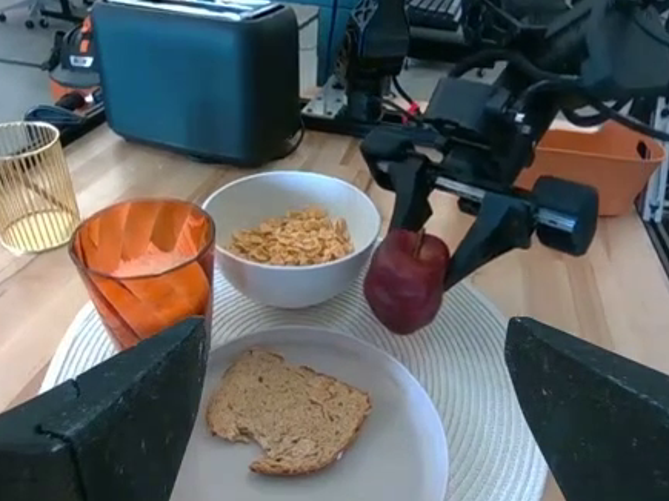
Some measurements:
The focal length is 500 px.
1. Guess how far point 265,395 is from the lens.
About 33.5 centimeters
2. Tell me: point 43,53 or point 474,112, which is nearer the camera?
Point 474,112
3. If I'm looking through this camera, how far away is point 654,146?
About 56.7 centimeters
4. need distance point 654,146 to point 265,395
About 51.2 centimeters
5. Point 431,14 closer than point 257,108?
Nope
